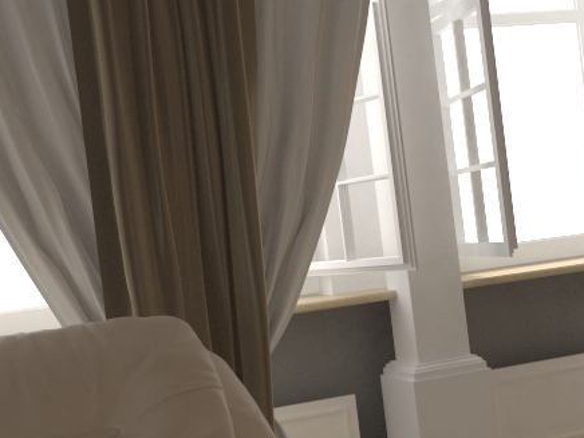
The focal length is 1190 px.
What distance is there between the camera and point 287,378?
4316 millimetres

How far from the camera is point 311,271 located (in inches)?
173

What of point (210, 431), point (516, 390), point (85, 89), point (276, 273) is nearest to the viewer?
point (210, 431)

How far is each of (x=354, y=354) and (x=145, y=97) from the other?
147 centimetres

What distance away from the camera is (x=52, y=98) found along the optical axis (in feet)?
11.0

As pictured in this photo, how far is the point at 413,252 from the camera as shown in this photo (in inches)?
153

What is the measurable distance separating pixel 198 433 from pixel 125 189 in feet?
2.95

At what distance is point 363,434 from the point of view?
4397mm

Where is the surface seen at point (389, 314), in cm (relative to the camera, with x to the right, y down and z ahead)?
(37, 36, 445)

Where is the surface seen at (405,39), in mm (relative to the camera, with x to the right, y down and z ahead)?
(394, -623, 4119)

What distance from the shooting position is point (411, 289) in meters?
4.08

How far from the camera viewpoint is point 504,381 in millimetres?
4453

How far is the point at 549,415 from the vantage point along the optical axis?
4.51 meters

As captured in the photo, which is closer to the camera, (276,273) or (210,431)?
(210,431)

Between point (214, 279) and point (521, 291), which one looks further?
point (521, 291)

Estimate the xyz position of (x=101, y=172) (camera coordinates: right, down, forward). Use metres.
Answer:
(-0.53, -0.13, 3.35)

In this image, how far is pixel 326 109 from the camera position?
12.0 ft

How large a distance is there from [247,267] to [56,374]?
0.89 meters

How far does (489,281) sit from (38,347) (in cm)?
206

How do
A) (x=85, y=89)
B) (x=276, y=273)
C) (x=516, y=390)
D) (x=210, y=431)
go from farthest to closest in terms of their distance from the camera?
(x=516, y=390) → (x=276, y=273) → (x=85, y=89) → (x=210, y=431)

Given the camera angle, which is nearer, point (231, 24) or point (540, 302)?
point (231, 24)

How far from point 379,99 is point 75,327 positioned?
1493mm

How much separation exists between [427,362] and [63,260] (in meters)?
1.37
